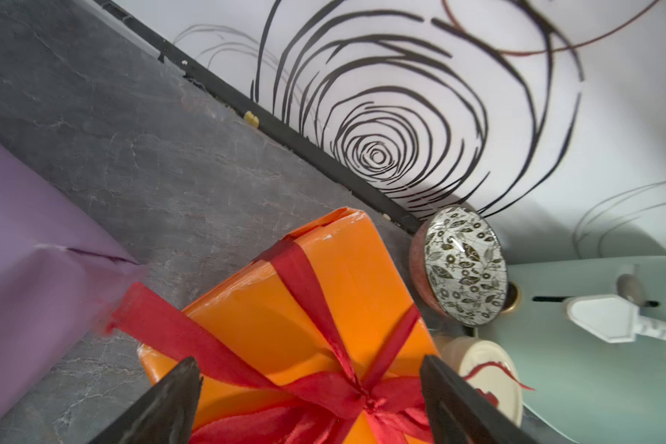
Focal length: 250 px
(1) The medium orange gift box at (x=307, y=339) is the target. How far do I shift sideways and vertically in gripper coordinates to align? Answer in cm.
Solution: You'd move 0.1cm left and 2.3cm down.
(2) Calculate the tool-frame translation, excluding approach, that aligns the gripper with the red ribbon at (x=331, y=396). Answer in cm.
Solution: Move the gripper 1.1cm right and 3.7cm down.
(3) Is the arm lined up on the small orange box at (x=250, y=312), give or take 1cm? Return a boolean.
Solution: False
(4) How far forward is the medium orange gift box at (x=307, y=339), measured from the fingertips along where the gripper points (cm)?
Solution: Close to 3.0cm.
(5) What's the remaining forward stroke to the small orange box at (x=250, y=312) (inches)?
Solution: Around 1.3in forward.
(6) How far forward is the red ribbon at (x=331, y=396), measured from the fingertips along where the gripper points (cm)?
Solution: Approximately 1.1cm.
